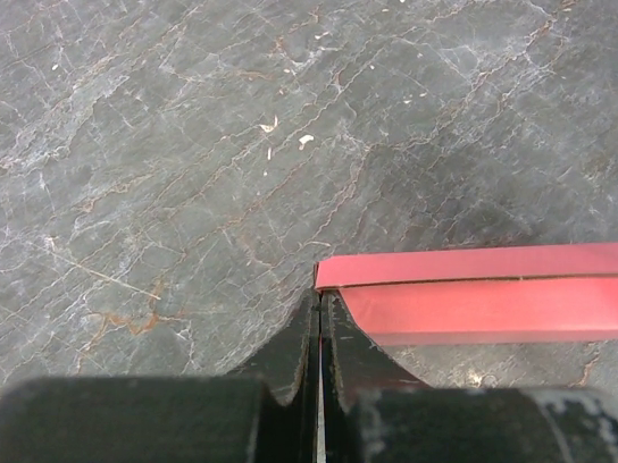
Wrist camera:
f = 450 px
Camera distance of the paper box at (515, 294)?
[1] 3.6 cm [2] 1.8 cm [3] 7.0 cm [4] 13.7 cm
[4] 13.7 cm
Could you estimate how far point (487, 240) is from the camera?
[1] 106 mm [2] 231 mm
[2] 231 mm
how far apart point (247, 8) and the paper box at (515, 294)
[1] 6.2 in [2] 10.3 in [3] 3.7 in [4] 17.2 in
[2] 10.3 in
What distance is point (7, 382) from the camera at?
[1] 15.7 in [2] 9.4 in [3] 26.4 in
[2] 9.4 in
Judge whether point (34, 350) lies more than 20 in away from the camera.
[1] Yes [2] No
[2] No
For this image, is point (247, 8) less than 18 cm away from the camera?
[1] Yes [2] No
[2] No
